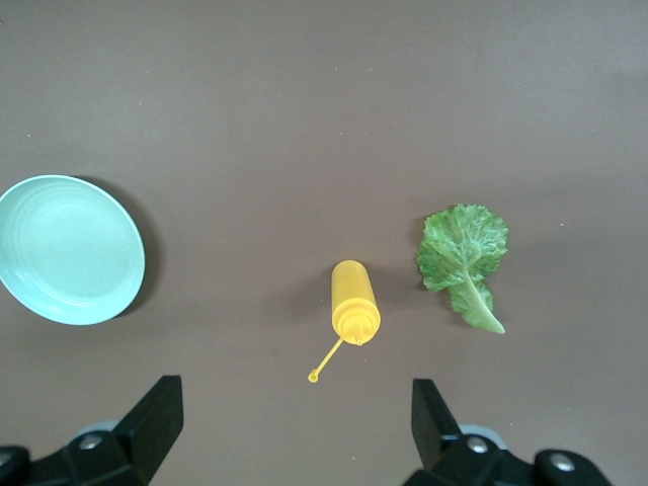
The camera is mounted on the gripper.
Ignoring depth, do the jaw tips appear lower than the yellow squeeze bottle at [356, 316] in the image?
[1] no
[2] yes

[2] yes

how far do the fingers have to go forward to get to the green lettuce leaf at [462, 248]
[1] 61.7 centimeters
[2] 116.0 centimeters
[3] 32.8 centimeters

[3] 32.8 centimeters

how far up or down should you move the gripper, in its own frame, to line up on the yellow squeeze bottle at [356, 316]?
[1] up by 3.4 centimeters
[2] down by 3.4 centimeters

[2] down by 3.4 centimeters

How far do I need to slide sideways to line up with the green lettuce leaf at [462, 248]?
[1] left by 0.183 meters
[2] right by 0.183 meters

[2] right by 0.183 meters

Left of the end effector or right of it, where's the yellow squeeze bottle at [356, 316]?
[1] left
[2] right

[2] right

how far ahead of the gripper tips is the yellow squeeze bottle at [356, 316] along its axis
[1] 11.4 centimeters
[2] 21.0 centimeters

[2] 21.0 centimeters

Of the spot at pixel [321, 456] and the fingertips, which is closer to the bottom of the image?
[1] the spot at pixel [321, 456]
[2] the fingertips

[1] the spot at pixel [321, 456]

